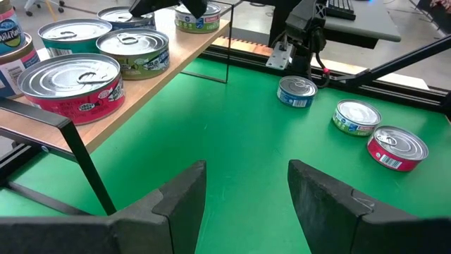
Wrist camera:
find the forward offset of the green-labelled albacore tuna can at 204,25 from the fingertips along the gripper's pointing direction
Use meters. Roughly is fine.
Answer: 0.34
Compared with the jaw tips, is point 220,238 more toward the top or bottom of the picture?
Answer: bottom
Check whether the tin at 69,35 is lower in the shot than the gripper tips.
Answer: no
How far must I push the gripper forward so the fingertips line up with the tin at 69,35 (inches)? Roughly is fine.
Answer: 8
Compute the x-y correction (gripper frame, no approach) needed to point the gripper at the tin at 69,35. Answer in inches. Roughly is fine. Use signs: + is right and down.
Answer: (-8, -3)
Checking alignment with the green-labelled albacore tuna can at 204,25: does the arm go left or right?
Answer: left
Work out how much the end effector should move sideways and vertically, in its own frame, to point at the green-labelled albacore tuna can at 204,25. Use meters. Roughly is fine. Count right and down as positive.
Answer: (-0.05, -0.09)
